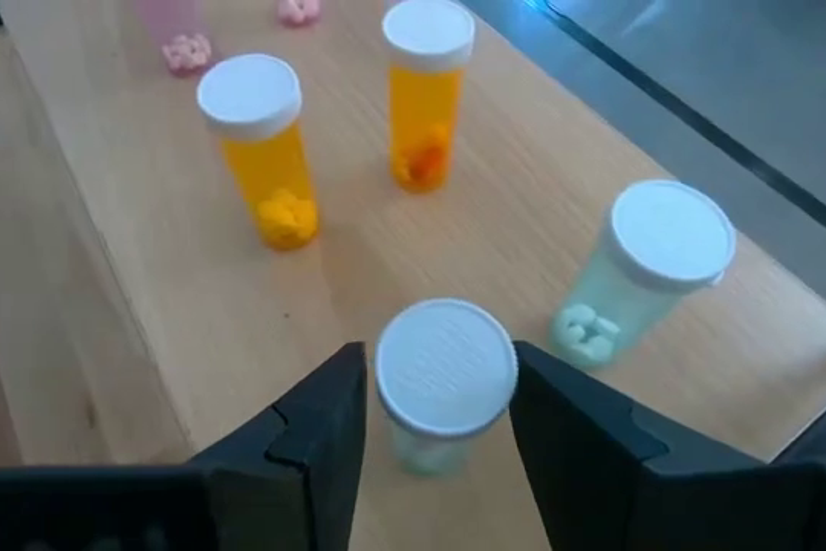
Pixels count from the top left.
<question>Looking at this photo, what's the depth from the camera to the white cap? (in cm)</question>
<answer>9.0 centimeters.</answer>
